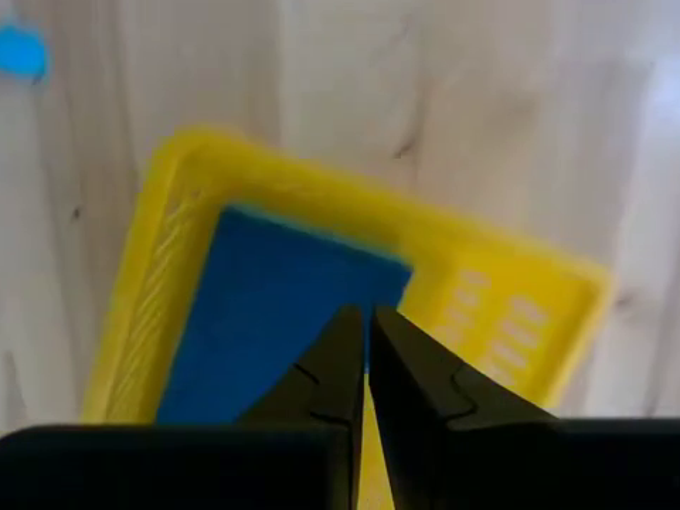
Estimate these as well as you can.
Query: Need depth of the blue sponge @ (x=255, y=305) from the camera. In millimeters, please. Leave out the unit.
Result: 138
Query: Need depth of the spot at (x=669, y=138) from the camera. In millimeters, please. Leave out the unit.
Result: 182
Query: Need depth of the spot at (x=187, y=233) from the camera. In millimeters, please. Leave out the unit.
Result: 151
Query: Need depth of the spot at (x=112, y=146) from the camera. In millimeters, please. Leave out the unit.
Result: 139
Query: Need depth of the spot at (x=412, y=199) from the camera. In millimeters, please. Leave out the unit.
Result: 166
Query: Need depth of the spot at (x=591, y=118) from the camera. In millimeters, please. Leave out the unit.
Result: 172
